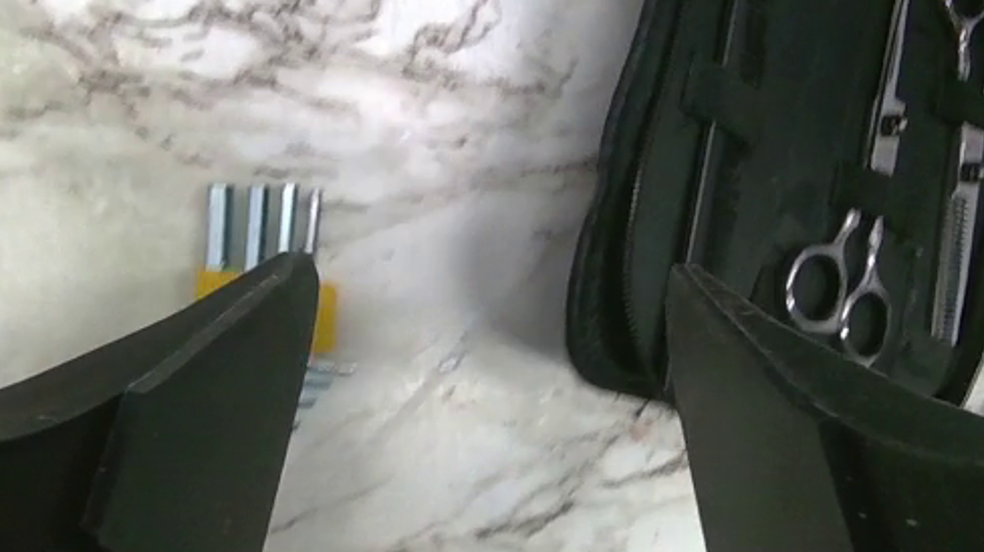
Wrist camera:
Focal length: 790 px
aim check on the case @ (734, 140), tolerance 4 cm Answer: No
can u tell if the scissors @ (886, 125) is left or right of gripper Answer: right
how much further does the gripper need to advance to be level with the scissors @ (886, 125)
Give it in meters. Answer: 0.10
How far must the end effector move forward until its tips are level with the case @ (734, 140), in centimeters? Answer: 7
